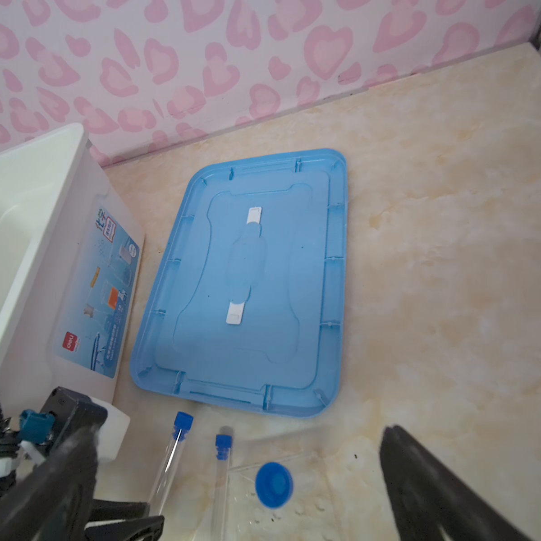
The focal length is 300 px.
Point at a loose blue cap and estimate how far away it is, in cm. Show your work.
Position in the image: (272, 485)
Edges: (254, 485), (294, 485)
Span in the image = 294 − 254 = 40 px
Actual span ≈ 1.7 cm
Depth = focal length × actual span / span in the image = 300 × 1.7 / 40 = 12.8 cm
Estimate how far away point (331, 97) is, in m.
0.523
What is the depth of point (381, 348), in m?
0.297
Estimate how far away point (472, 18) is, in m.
0.430
